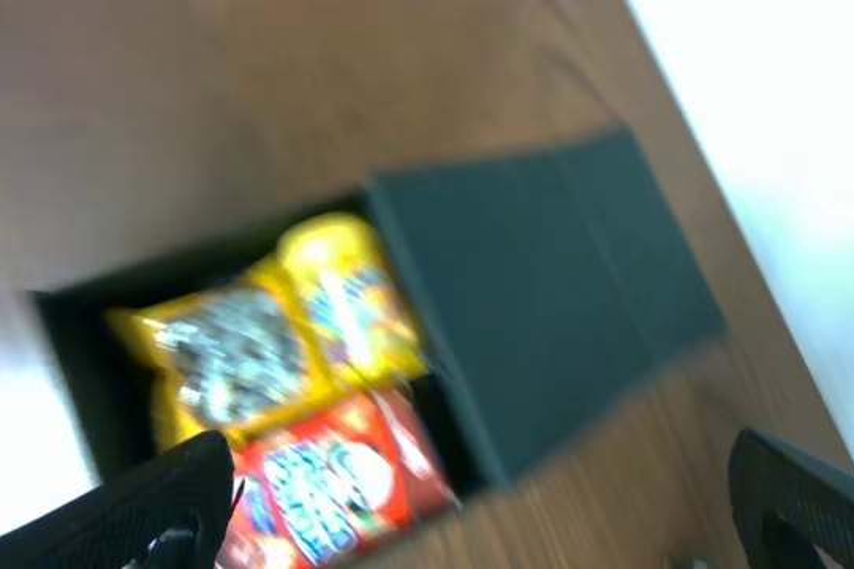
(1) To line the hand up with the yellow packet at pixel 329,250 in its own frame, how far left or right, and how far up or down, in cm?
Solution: left 9 cm, then down 4 cm
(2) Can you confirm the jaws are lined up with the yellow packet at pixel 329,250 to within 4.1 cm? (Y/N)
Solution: N
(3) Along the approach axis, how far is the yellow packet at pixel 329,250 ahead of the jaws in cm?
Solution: 21 cm
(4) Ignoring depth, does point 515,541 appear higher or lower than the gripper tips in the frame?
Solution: lower
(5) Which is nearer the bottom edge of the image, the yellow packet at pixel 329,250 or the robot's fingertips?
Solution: the robot's fingertips
